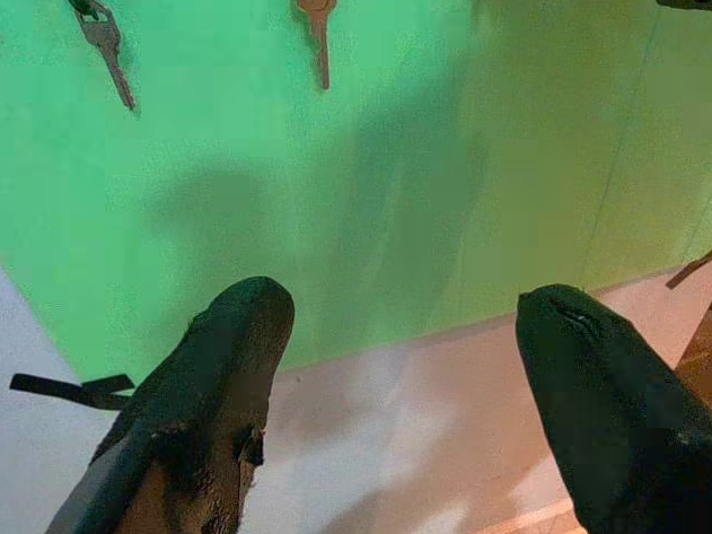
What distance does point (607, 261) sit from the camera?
0.385 metres

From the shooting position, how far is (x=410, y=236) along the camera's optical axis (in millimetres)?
302

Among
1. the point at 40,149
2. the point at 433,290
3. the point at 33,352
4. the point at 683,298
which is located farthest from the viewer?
the point at 683,298

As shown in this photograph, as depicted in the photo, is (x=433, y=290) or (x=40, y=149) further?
(x=433, y=290)

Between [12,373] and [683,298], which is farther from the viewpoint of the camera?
[683,298]

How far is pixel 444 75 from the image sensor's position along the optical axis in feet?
0.809

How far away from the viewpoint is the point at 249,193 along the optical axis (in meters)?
0.251

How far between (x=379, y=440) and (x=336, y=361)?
0.129 metres

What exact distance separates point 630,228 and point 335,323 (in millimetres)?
253

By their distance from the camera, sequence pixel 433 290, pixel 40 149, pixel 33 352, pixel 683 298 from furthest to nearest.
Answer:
1. pixel 683 298
2. pixel 433 290
3. pixel 33 352
4. pixel 40 149

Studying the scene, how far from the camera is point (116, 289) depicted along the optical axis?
0.258m

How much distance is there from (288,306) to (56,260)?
19.6 cm

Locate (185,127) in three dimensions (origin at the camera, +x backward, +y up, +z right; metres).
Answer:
(-0.221, 0.067, -0.082)

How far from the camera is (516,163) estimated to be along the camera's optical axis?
0.295 metres

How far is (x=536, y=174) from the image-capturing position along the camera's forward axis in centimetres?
30.6

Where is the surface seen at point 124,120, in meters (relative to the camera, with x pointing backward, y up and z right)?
(-0.211, 0.068, -0.107)

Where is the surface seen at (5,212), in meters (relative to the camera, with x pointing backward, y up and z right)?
(-0.218, 0.026, -0.167)

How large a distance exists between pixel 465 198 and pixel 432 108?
67mm

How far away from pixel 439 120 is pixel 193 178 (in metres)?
0.139

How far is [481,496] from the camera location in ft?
1.914

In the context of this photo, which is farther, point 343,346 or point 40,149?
point 343,346

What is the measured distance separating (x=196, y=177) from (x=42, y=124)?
0.068 m

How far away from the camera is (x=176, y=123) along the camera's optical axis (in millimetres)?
219
